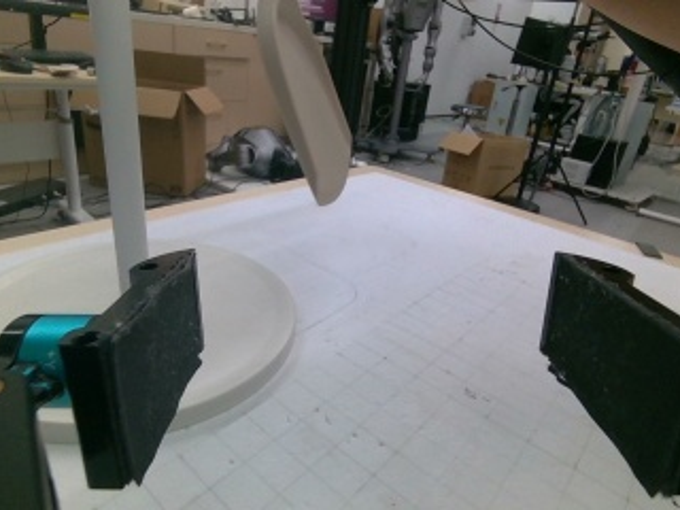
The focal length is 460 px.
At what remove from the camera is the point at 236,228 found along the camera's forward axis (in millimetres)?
464

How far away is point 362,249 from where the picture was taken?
45.4 cm

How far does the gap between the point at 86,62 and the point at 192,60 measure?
797mm

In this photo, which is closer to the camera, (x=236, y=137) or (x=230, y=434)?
(x=230, y=434)

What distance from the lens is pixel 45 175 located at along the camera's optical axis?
77.79 inches

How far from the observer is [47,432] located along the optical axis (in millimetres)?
204

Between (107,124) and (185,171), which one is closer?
(107,124)

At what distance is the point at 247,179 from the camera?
2445mm

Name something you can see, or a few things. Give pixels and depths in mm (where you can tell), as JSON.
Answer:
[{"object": "spatula blade", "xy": [309, 96]}, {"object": "pole", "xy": [120, 139], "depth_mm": 244}]

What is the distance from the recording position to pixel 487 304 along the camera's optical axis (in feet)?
1.259

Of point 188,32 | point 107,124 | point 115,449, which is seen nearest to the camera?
point 115,449

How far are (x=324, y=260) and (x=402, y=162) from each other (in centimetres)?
316.3

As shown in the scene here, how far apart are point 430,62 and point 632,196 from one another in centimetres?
174.5

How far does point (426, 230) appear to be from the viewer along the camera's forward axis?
529 mm

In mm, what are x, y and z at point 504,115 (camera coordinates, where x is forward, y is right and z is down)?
(3670, 1301, -1104)

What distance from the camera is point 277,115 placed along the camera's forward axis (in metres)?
3.080

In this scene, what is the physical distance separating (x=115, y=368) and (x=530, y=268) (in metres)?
0.462

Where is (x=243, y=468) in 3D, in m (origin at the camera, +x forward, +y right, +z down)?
(0.209, -0.044, 0.098)
